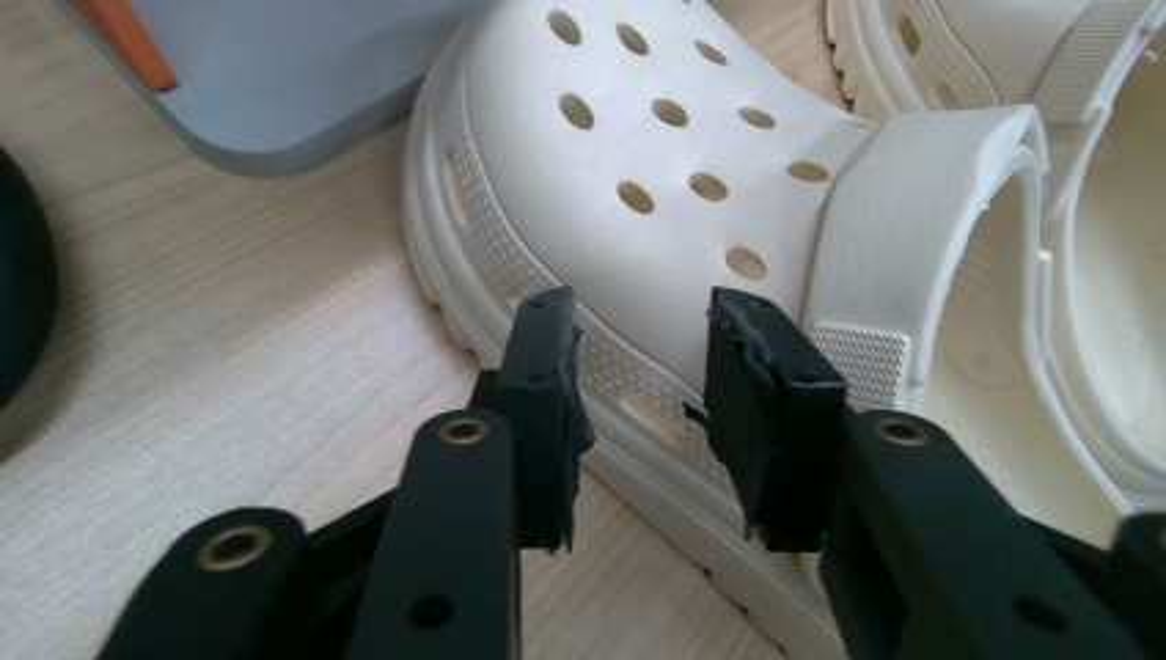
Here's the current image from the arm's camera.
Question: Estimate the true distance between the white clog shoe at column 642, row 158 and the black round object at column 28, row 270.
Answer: 13.8 cm.

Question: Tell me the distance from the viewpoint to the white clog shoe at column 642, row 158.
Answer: 13.5 cm.

